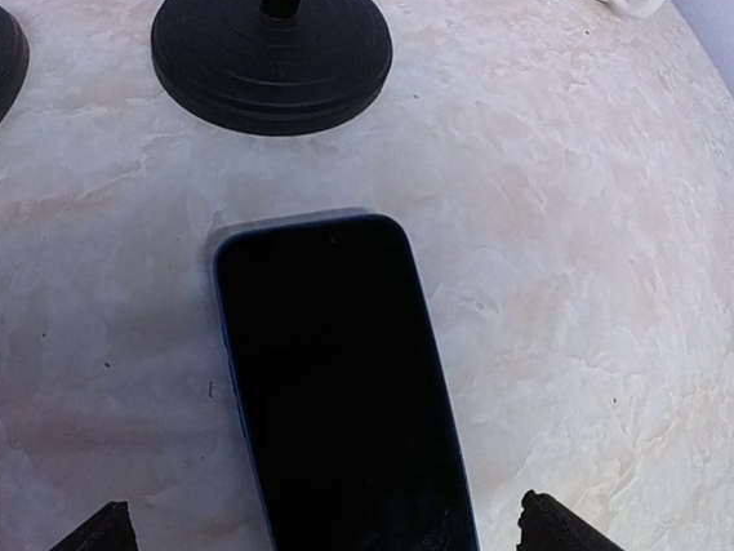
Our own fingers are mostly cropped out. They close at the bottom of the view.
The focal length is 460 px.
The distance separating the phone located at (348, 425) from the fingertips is 6 cm.
